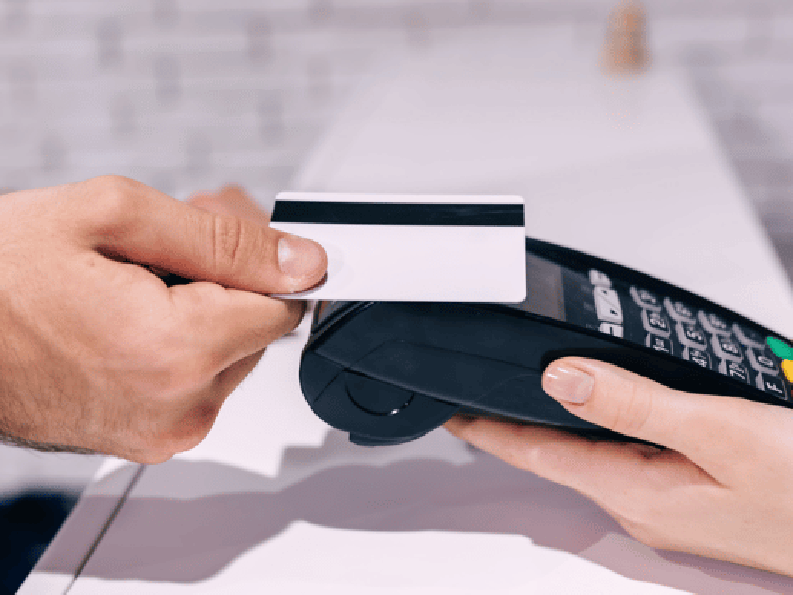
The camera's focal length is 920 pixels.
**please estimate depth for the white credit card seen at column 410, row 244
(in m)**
0.310 m.

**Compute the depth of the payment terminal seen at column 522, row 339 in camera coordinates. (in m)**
0.298 m.

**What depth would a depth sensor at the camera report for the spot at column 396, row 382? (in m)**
0.309 m.

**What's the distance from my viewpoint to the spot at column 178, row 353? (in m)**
0.291 m.

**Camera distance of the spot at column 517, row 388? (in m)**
0.306 m.

